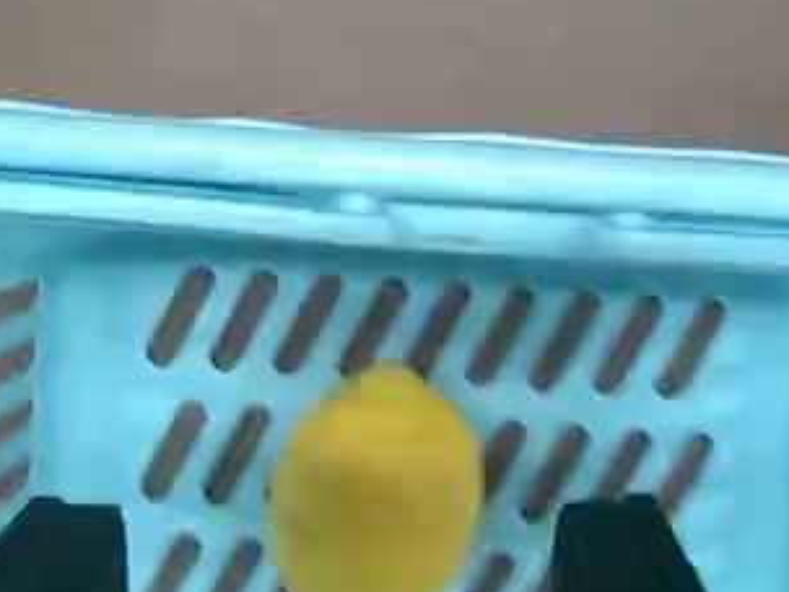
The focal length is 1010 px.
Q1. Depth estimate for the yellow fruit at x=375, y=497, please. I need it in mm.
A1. 293 mm

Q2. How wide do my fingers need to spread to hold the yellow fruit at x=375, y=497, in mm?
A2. 75 mm

